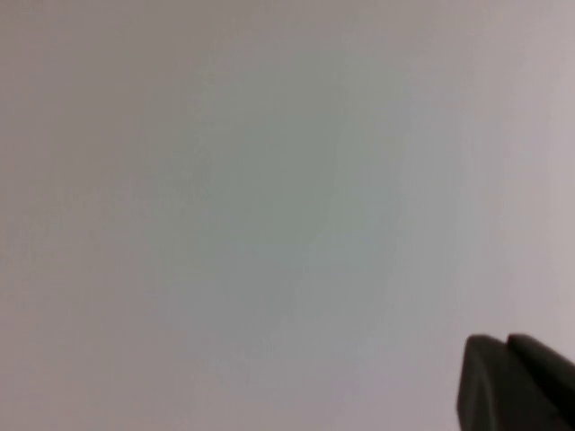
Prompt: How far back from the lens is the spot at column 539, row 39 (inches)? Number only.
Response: 14.6

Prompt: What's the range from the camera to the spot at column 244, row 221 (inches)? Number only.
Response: 14.7

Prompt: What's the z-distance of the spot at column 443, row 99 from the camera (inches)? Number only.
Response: 14.6

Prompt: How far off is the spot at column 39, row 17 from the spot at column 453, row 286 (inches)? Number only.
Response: 13.1

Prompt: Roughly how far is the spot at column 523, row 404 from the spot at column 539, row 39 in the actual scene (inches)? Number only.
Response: 13.9

